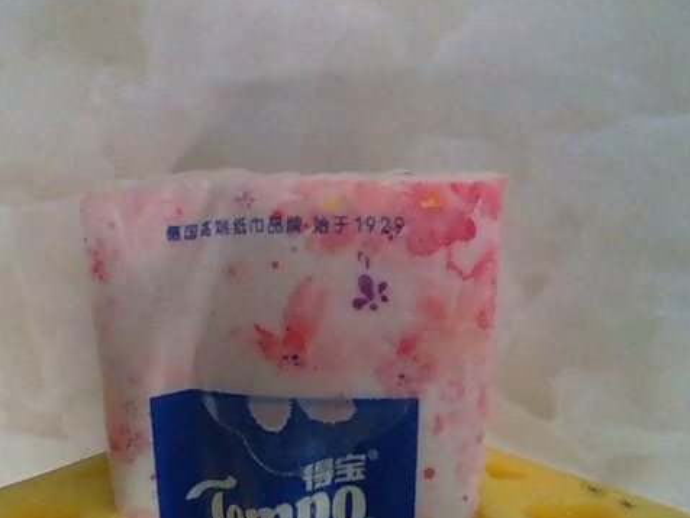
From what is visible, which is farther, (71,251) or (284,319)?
(71,251)

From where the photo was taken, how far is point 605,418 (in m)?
0.101

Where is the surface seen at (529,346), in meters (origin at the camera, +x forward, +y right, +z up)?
(0.100, 0.031, -0.015)

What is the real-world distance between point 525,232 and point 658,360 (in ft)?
0.103

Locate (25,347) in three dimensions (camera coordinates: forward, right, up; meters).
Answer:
(0.098, -0.057, -0.016)

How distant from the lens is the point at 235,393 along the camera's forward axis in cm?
6.4

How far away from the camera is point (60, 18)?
0.096 m

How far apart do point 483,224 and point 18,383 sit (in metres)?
0.086

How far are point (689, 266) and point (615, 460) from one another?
35 millimetres

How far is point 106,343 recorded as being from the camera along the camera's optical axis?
2.45 inches

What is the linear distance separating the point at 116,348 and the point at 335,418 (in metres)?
0.026

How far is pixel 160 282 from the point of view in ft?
0.202

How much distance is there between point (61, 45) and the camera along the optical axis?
0.315 ft

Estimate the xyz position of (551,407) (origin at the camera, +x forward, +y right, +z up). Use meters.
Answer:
(0.100, 0.035, -0.025)

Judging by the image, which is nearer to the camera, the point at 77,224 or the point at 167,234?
the point at 167,234

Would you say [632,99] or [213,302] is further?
[632,99]

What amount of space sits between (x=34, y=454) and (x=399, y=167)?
83mm

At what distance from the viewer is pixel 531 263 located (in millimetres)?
99

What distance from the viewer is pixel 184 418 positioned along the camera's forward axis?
0.210 ft

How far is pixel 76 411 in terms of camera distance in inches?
3.88

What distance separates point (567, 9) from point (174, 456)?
0.092 meters
